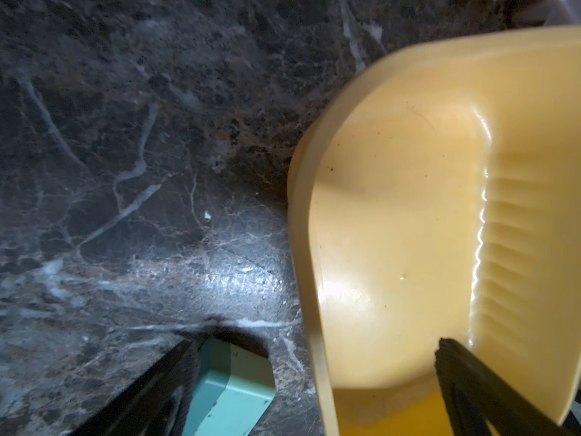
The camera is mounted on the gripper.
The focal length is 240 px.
Give the two-axis move, ignoring depth, that centers the gripper on the teal-green plug at (231, 389). [mm]
left by 44, down by 47
What's the distance from my viewpoint to the teal-green plug at (231, 389) in mm?
128
